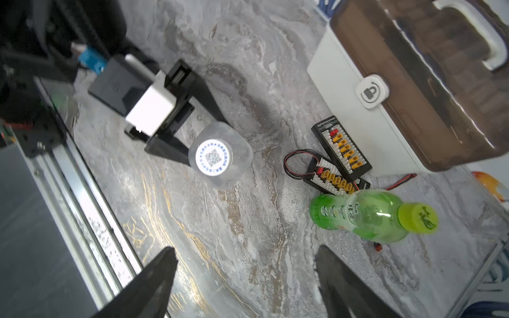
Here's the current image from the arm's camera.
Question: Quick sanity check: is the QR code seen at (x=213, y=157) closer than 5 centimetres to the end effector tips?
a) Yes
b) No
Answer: b

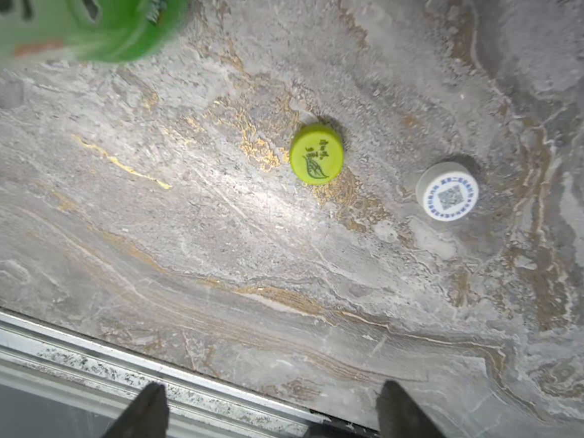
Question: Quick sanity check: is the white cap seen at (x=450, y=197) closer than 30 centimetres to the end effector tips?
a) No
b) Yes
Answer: b

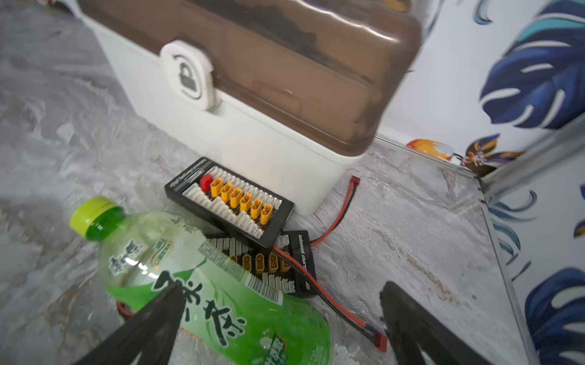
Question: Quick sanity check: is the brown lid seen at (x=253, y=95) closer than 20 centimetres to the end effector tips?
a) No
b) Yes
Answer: b

